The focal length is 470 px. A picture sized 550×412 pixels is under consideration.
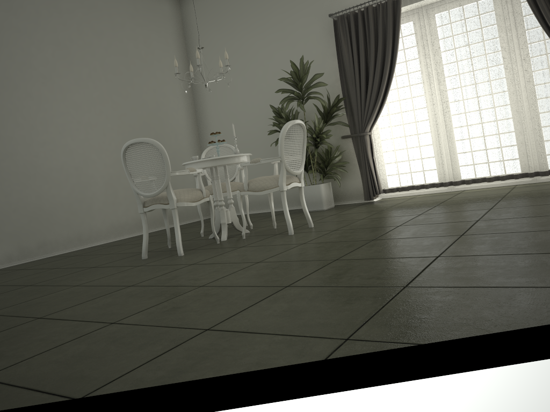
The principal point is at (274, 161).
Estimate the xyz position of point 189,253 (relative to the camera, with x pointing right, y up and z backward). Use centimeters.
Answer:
(-75, -81, -417)

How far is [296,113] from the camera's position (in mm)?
6364

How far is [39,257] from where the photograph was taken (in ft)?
18.4

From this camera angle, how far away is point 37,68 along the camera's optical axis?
19.5ft

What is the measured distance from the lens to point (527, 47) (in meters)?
5.41

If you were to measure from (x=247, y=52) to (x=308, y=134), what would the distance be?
5.67ft

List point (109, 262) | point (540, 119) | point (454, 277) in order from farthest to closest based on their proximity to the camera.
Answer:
point (540, 119), point (109, 262), point (454, 277)

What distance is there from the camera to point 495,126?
562 cm

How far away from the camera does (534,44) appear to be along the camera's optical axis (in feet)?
17.8

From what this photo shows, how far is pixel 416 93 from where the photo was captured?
6175 millimetres

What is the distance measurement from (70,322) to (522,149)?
5.16 m

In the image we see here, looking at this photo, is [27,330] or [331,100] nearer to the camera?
[27,330]

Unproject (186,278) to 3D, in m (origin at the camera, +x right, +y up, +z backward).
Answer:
(-0.57, -0.75, -3.05)

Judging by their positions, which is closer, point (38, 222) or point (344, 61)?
point (38, 222)

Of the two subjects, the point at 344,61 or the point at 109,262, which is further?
the point at 344,61

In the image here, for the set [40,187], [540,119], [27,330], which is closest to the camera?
[27,330]

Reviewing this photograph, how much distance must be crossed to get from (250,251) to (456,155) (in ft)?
11.0

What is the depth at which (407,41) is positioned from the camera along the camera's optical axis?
6.15m

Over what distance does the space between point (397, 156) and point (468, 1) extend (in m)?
2.09

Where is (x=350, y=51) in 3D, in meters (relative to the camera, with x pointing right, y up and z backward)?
(1.02, 1.49, -6.40)

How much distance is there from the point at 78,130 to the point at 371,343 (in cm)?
570

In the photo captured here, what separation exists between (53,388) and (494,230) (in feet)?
8.76

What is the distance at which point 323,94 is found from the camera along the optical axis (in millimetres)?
6931
